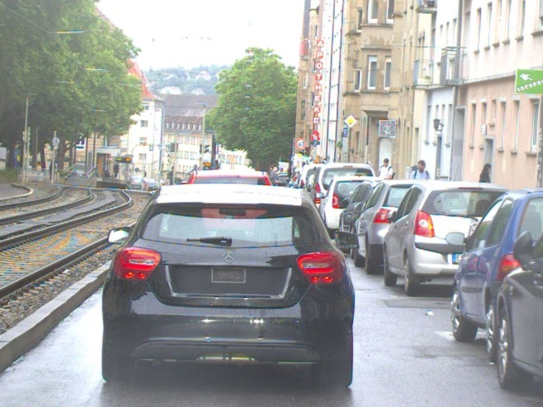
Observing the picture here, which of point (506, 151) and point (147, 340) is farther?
point (506, 151)

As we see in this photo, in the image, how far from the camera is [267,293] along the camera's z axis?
45.6 ft

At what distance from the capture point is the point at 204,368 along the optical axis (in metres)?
13.9

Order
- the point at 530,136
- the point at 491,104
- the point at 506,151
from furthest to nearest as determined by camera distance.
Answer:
the point at 491,104, the point at 506,151, the point at 530,136

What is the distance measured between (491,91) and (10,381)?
47.3 meters

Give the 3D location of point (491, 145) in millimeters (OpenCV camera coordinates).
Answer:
(6341, -1666, 60527)

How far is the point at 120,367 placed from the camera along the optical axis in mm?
13991

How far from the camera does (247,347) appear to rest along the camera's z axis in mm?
13834

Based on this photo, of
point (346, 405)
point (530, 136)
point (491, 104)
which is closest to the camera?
point (346, 405)

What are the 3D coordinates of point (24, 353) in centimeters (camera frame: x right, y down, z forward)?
(-187, 113, 1581)

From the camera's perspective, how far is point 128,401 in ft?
45.4

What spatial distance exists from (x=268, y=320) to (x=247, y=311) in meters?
0.20

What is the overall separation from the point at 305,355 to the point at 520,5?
43.1m

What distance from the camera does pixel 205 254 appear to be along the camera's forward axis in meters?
13.9

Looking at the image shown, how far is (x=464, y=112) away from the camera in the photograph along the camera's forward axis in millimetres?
68381

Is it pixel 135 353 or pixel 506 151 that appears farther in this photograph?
pixel 506 151

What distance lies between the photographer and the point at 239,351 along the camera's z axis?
13.8 m

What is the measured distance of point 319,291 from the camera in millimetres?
13937

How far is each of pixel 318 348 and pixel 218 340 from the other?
0.67 m

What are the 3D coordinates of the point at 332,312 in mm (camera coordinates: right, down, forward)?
(408, 721, 13917)

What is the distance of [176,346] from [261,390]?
0.69 metres

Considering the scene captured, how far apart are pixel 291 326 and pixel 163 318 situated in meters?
0.86
